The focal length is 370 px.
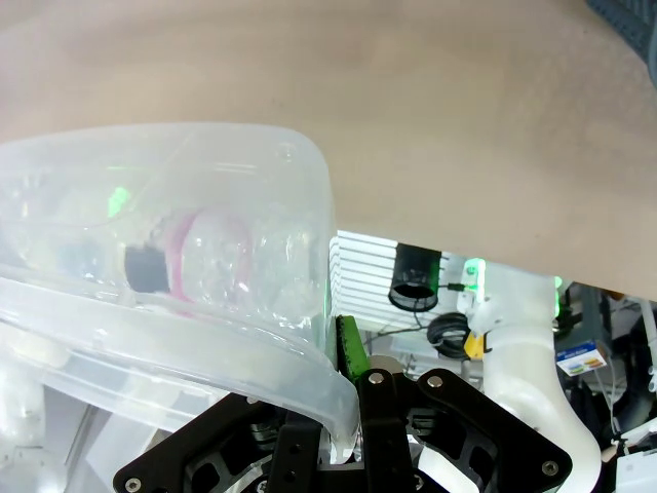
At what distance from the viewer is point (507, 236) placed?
1.200 feet

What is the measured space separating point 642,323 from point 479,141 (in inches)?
87.87

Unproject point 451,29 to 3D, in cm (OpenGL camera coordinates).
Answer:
(8.8, 16.1, -22.4)

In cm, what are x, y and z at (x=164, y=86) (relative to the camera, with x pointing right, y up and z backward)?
(-16.0, 16.4, -31.6)

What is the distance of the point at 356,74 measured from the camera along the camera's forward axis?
0.896 ft

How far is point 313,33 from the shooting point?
252mm

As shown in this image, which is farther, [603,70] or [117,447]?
[117,447]

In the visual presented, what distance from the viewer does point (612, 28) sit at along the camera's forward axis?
0.176 metres

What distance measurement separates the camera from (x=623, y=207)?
29.0 centimetres

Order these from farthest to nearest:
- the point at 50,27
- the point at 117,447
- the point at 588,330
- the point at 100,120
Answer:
the point at 588,330, the point at 117,447, the point at 100,120, the point at 50,27

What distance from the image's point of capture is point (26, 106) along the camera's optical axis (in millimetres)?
361

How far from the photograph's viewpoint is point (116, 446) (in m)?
0.971

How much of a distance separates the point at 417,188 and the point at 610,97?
20.2 centimetres

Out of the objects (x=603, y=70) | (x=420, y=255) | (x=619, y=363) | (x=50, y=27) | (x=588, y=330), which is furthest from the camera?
(x=619, y=363)

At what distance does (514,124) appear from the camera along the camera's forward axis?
26.9 cm

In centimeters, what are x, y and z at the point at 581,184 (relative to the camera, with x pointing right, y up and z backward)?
(23.6, 6.5, -28.9)

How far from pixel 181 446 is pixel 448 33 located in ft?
0.929

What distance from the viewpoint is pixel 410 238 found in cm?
40.7

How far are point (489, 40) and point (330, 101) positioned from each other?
140mm

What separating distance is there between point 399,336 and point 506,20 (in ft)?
2.458

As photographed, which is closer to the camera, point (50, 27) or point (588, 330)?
point (50, 27)

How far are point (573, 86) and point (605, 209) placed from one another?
142 millimetres

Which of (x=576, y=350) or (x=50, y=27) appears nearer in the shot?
(x=50, y=27)
